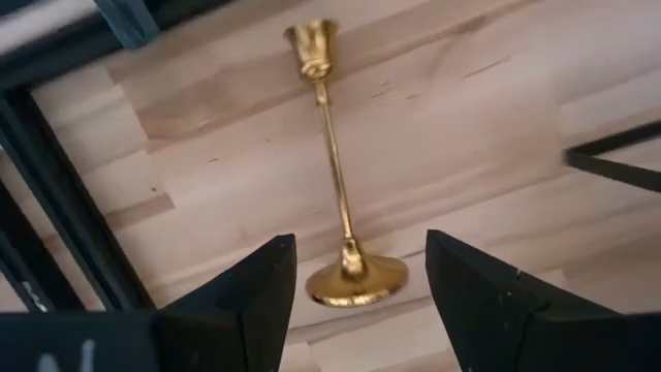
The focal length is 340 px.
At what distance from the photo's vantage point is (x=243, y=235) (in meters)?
0.24

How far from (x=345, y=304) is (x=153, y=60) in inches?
7.62

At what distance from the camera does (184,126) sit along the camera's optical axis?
225mm

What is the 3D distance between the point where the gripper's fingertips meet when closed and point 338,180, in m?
0.12

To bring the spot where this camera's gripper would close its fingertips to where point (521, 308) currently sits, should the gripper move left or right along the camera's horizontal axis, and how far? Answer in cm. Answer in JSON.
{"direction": "right", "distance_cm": 2.4}

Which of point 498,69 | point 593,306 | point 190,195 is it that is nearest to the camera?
point 593,306

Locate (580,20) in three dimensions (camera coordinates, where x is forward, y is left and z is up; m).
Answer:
(0.204, -0.153, 0.104)

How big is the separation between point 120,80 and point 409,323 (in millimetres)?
272

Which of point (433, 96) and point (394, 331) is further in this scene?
point (394, 331)

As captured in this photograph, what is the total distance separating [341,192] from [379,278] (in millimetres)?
65

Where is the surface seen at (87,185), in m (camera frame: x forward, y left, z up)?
(0.236, 0.175, 0.002)

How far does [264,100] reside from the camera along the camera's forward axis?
220mm

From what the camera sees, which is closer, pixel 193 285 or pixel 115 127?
pixel 115 127

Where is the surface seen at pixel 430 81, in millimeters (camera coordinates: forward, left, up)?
(215, -62, 69)

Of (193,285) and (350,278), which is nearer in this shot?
(350,278)

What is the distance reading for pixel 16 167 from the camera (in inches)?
8.83

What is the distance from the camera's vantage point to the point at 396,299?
258 millimetres

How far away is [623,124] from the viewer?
0.720 ft

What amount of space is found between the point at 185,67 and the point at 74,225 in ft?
0.44

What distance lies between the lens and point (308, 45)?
0.625 feet

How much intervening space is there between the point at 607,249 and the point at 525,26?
172mm

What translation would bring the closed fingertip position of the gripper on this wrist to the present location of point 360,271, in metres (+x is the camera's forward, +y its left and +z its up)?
(0.095, -0.007, -0.031)

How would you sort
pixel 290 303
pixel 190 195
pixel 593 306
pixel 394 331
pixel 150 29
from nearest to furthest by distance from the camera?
pixel 593 306 < pixel 290 303 < pixel 150 29 < pixel 190 195 < pixel 394 331

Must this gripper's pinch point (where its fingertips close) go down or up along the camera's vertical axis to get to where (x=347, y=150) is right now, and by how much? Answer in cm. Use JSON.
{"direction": "up", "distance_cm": 4.5}

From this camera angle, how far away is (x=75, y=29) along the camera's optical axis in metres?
0.20

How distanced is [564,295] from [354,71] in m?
0.18

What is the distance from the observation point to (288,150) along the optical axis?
0.748 feet
